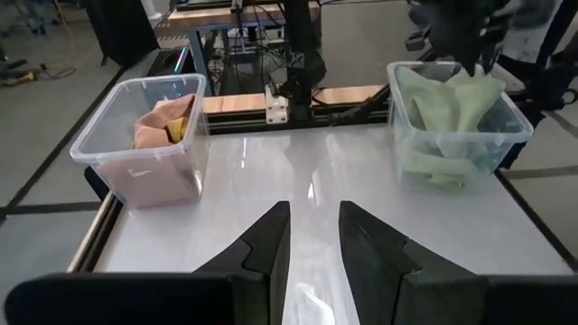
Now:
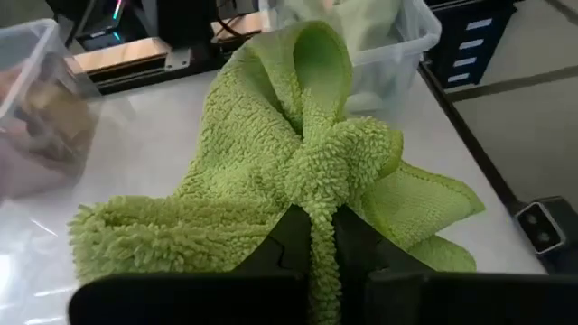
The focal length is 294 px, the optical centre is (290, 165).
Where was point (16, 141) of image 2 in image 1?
[177, 162]
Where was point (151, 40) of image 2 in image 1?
[247, 96]
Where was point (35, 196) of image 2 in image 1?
[158, 208]
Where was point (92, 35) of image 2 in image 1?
hidden
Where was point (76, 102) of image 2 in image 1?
[202, 137]
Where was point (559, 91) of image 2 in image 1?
[567, 191]
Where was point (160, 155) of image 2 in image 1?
[268, 190]
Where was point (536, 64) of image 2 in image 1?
[543, 164]
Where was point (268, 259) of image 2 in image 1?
on the gripper
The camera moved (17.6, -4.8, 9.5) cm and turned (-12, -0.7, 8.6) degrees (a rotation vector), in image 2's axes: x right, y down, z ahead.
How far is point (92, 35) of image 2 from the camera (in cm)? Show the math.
In image 1: hidden, so can't triangulate
Depth ≈ 149.9 cm
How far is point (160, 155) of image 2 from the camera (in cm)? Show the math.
In image 1: (268, 190)
Lens distortion: small
Corrected for the turn = (268, 190) rotated by (12, 0.7, -8.6) degrees = (271, 131)
Parallax in x = 271 − 160 = 111 px
Pixels from centre = 271 − 290 = -19 px
Depth = (focal length × move right − pixels from centre × move ahead) / parallax = (294 × 17.6 − (-19) × 9.5) / 111 = (5174.4 − (-180.5)) / 111 = 5354.9 / 111 = 48.2 cm
